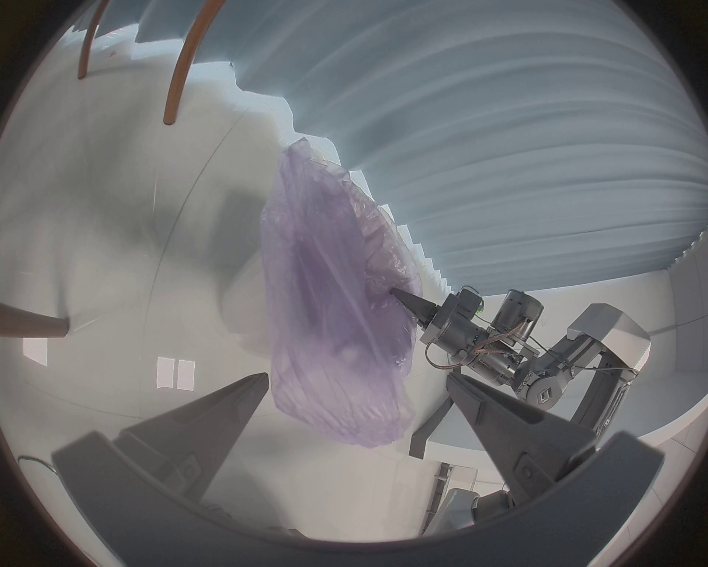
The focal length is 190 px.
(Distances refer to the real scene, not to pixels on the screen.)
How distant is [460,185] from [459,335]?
623 mm

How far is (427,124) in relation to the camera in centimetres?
40.5

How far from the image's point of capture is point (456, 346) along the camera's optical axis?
9.72 inches

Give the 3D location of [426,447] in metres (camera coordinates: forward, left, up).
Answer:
(0.859, -0.425, -0.958)

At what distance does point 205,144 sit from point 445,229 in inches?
38.92

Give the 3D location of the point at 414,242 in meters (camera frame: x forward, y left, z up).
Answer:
(1.048, -0.342, 0.241)

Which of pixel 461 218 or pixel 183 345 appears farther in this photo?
pixel 461 218

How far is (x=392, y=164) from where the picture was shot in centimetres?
61.1

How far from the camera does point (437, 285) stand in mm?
1424

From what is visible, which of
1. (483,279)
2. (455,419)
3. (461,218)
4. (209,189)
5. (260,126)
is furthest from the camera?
(483,279)

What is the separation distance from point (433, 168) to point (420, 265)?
69.2 centimetres

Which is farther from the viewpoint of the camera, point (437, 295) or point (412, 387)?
point (437, 295)

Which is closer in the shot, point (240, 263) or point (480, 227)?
point (240, 263)

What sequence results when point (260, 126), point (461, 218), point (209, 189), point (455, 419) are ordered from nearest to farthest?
point (209, 189) → point (260, 126) → point (461, 218) → point (455, 419)

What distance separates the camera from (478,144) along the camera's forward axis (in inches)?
17.63

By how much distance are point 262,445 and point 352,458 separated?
1.244 feet

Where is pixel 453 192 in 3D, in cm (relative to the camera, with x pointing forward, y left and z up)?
(64.7, -38.4, 36.0)

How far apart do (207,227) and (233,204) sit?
7.8 cm

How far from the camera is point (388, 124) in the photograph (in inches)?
17.91

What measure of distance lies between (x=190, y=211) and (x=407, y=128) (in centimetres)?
57.3

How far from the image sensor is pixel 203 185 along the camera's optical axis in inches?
11.35

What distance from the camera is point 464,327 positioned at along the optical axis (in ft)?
0.804

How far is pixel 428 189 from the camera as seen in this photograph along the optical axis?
0.617 meters
